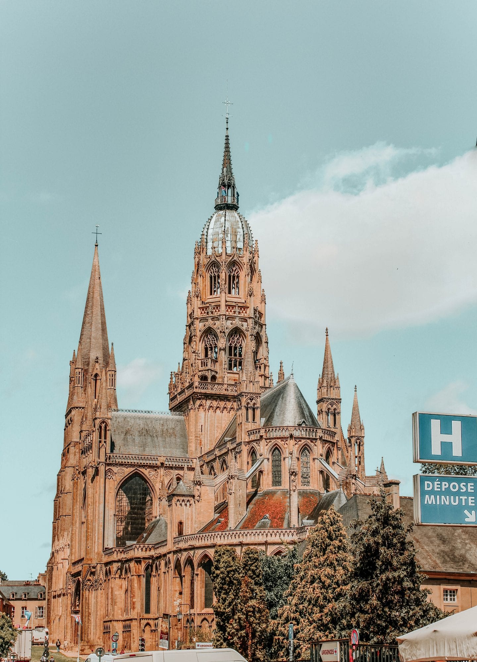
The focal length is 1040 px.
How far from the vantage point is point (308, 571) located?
5025 cm

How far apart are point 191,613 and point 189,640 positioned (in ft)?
14.1

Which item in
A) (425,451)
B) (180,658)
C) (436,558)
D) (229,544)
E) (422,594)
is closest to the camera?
(425,451)

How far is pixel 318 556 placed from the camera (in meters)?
50.5

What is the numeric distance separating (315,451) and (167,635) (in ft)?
60.8

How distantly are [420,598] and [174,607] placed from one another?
3860cm

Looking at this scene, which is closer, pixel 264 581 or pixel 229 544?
pixel 264 581

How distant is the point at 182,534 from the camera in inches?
3061

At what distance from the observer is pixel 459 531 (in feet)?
173

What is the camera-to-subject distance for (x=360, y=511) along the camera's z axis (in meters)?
59.9

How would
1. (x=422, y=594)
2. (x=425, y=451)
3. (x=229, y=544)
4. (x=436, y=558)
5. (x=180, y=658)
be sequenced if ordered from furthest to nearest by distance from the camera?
(x=229, y=544) > (x=436, y=558) > (x=422, y=594) > (x=180, y=658) > (x=425, y=451)

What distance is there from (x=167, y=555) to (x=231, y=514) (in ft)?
25.4

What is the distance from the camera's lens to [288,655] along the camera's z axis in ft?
164

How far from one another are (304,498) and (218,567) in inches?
748

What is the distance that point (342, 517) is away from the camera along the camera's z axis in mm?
59812

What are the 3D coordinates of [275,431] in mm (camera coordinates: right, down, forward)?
(2858, 7735, 79688)

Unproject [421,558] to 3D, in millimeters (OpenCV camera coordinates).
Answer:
(8625, 10721, 49062)

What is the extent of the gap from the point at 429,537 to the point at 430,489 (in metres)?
31.1

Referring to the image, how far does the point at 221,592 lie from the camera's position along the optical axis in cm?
5603

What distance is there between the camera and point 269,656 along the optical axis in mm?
53594

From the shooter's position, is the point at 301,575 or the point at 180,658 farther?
the point at 301,575

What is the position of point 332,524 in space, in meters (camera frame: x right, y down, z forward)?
(4.63, 9.50, 51.00)

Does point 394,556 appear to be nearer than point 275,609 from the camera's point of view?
Yes
